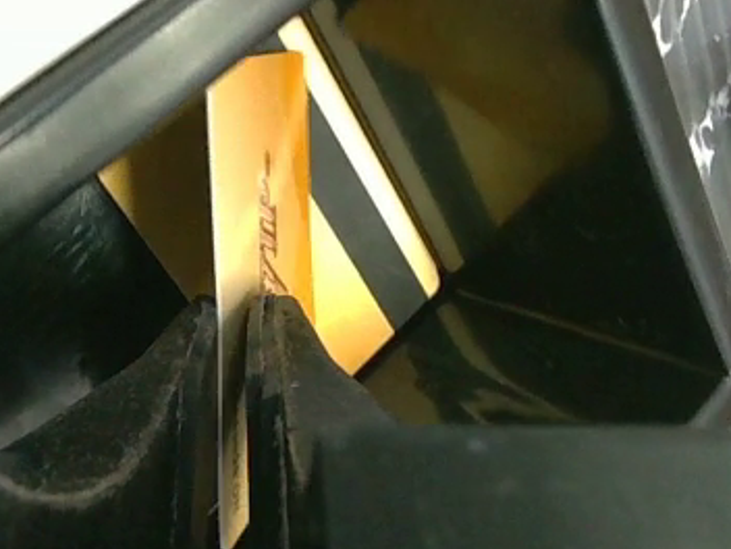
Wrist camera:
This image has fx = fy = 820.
Input: How far apart are the point at (138, 281) and the point at (603, 381) in real space, point to point?
Output: 9.4 cm
Input: The point at (673, 144): less than 20 cm from camera?
Output: Yes
Input: Could you work out the distance between the point at (125, 410) and the point at (337, 113)?
Output: 10.9 cm
Input: Which sits further from the lens, the point at (671, 30) or the point at (102, 132)?
Output: The point at (671, 30)
Input: The point at (138, 281) — depth?
Output: 16.3 cm
Input: Camera distance of the point at (125, 410)?
Output: 8.7 cm
Input: Tell me how far into the scene the point at (337, 113) sits, measured from the camera.
Output: 18.2 cm
Input: How far away does the point at (603, 381) sit from the point where this was shot?
Output: 16.7 cm
